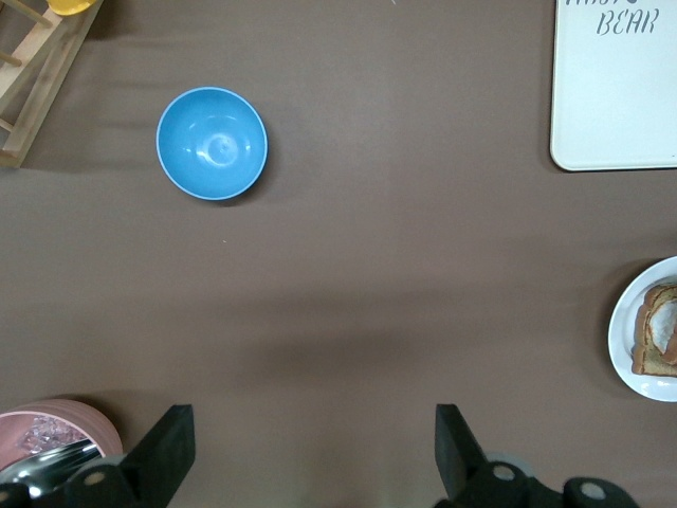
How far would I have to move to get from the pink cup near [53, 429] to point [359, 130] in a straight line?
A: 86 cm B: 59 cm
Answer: B: 59 cm
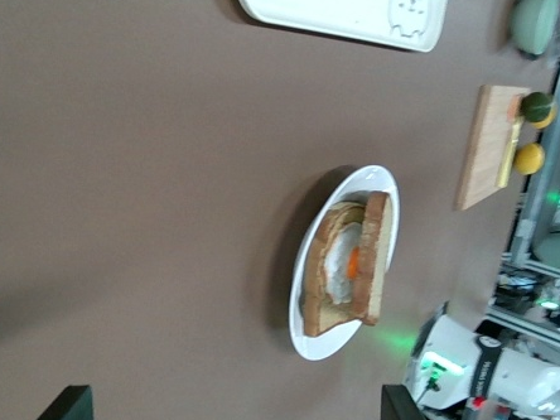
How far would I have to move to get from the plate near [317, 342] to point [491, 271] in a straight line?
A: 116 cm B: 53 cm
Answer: A: 116 cm
